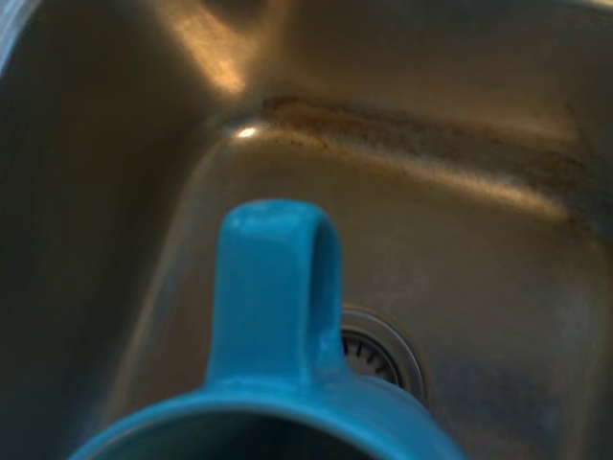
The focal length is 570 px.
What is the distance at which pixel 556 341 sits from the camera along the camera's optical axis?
1.012ft

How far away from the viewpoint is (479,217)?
0.329 meters

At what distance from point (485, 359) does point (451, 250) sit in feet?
0.204

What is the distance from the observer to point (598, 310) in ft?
1.012

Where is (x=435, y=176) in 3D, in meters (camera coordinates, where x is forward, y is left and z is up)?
(0.338, -0.071, 0.033)

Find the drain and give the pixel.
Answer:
(378,354)

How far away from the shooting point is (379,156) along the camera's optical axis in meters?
0.345

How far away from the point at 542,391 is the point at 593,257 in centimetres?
7.8

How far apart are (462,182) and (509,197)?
27 mm

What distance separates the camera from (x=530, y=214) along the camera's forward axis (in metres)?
0.324

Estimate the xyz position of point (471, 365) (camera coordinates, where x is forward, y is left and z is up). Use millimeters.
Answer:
(313, -85, -72)

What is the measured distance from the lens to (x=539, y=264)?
31.8 cm

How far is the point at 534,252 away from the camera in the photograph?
32.0 cm

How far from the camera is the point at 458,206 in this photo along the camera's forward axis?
13.09 inches

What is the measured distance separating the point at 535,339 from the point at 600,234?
0.220 feet
